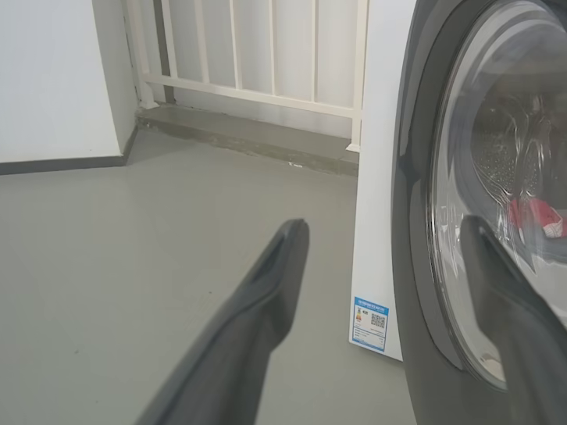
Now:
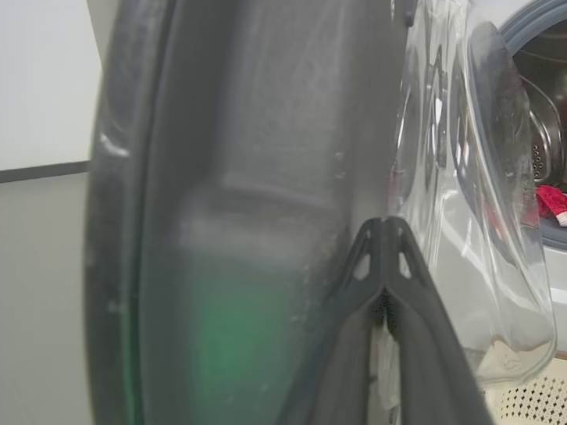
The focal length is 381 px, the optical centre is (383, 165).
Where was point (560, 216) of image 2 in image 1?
[546, 227]
